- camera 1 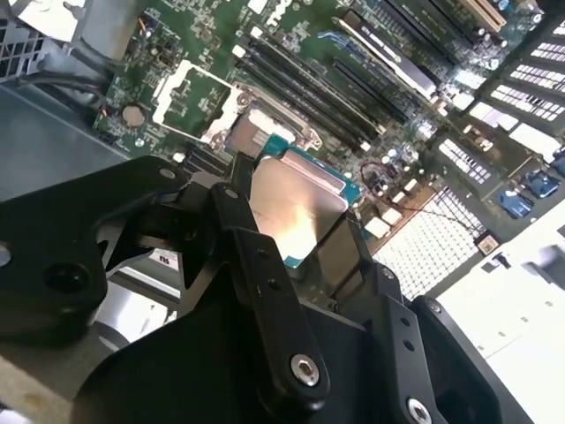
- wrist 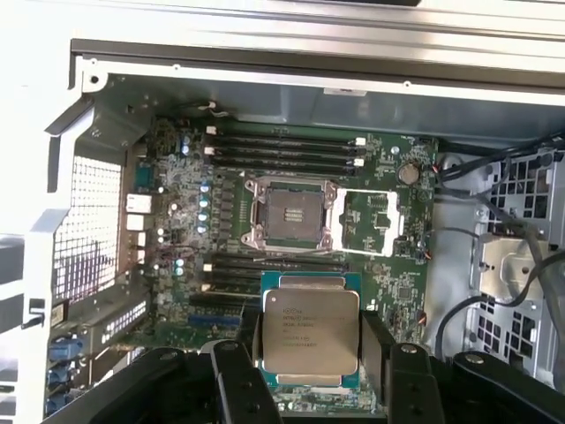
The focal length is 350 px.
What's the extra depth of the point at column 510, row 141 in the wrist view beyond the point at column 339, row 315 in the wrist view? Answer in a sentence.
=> Along the optical axis, the point at column 510, row 141 in the wrist view lies beyond the point at column 339, row 315 in the wrist view by 198 millimeters.
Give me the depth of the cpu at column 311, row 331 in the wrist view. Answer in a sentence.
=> In camera coordinates, the cpu at column 311, row 331 in the wrist view has a depth of 155 millimeters.
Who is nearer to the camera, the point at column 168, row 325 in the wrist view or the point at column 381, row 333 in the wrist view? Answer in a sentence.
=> In the comparison between the point at column 168, row 325 in the wrist view and the point at column 381, row 333 in the wrist view, the closer to the camera is the point at column 381, row 333 in the wrist view.
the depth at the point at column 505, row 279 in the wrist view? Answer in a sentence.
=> Seen from the camera, the point at column 505, row 279 in the wrist view lies at a depth of 279 millimeters.
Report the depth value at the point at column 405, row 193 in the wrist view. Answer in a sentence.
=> In camera coordinates, the point at column 405, row 193 in the wrist view has a depth of 358 millimeters.
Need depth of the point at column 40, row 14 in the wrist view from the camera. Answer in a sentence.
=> Seen from the camera, the point at column 40, row 14 in the wrist view lies at a depth of 206 millimeters.
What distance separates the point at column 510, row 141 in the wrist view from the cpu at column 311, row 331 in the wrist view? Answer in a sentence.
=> From the point at column 510, row 141 in the wrist view to the cpu at column 311, row 331 in the wrist view it is 322 millimeters.
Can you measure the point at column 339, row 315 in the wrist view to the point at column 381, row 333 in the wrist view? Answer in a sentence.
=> The point at column 381, row 333 in the wrist view lies at a distance from the point at column 339, row 315 in the wrist view of about 26 millimeters.
